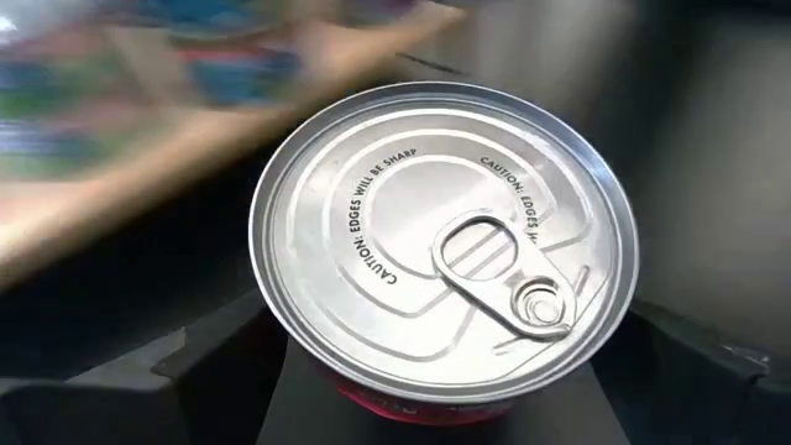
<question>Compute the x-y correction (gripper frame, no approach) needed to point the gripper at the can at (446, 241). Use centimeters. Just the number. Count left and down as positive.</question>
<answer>(+0.0, -2.3)</answer>
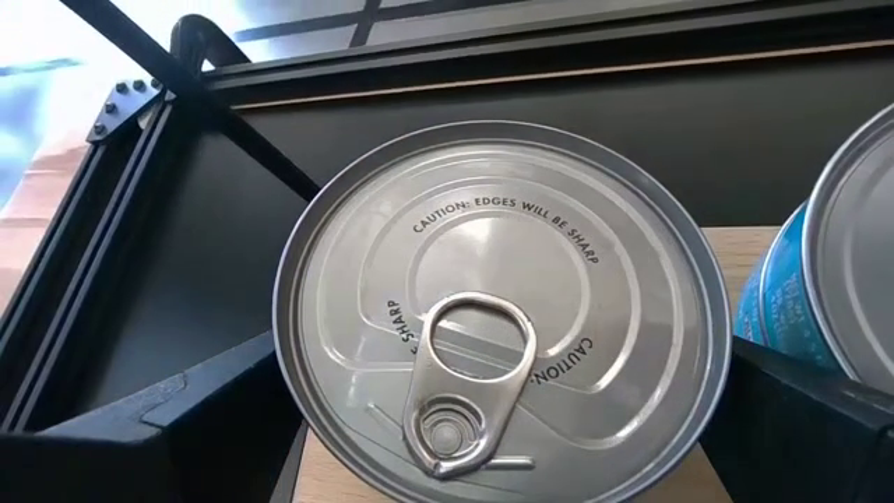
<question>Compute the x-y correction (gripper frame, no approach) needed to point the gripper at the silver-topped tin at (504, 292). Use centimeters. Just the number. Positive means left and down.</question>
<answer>(+0.0, -1.8)</answer>
